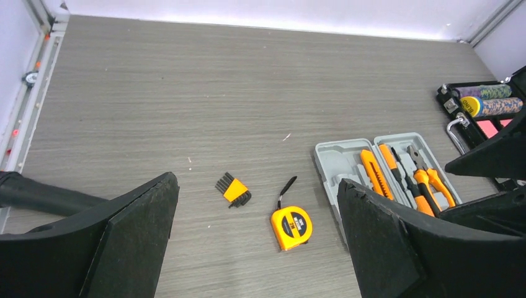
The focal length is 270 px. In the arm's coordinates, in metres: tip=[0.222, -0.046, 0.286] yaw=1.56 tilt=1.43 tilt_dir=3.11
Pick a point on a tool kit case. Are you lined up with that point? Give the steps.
Tool kit case: pixel (337, 154)
Going straight down, the gripper lands at: (224, 264)
Gap right in the picture ~ 0.200 m
Gap up in the picture ~ 0.200 m
Picture right, in the arm's axes = (cos(yaw), sin(yaw)) = (cos(1.56), sin(1.56)) = (0.011, 1.000)
Picture up, in the arm's axes = (-sin(yaw), cos(yaw)) = (-1.000, 0.011)
Move = gap right * picture right + gap up * picture up = 0.200 * (0.011, 1.000) + 0.200 * (-1.000, 0.011) = (-0.198, 0.202) m
New position = tip + move = (0.222, -0.046) + (-0.198, 0.202) = (0.024, 0.156) m
Length of the move = sqrt((-0.198)**2 + 0.202**2) = 0.283 m
Lined up (within 0.02 m)? 0.283 >= 0.02, so no
